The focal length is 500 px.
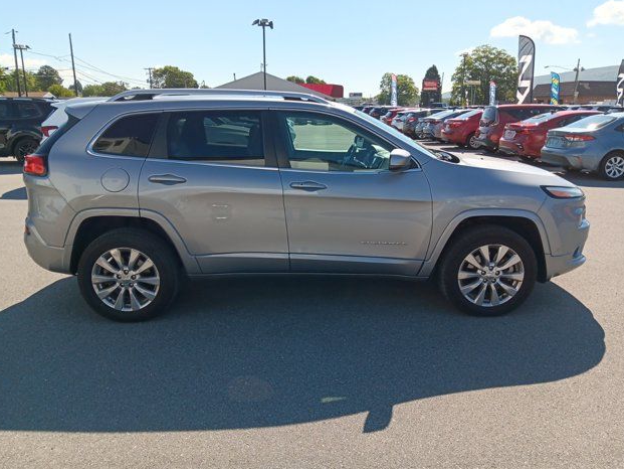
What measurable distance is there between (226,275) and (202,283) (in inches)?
40.4

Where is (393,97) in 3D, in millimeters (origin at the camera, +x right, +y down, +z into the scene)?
(8919, -15043, 54348)

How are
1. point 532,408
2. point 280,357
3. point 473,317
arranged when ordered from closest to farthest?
point 532,408
point 280,357
point 473,317

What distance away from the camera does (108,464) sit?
2501 millimetres

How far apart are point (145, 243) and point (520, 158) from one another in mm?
13305

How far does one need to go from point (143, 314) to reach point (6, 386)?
1135 millimetres

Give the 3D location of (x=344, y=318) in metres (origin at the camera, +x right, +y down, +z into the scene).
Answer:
(0.27, 0.71, 4.17)

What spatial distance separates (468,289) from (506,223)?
0.65m

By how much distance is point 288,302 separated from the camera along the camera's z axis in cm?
452

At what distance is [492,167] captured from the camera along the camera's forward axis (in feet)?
13.7

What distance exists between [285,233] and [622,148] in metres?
10.1

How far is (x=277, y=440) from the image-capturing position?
268 cm

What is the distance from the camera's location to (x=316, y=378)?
10.7 ft

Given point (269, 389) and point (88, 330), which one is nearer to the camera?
point (269, 389)

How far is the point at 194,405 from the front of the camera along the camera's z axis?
2.99 m

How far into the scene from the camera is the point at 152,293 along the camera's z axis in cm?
407

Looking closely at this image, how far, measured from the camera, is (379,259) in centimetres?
409

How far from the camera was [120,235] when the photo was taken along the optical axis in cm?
400

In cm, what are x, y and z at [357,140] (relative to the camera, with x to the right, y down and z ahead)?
(39, -81, 426)

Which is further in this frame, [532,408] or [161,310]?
[161,310]

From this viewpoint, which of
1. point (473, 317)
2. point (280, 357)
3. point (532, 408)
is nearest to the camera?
point (532, 408)

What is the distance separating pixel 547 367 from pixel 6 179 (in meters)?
12.8
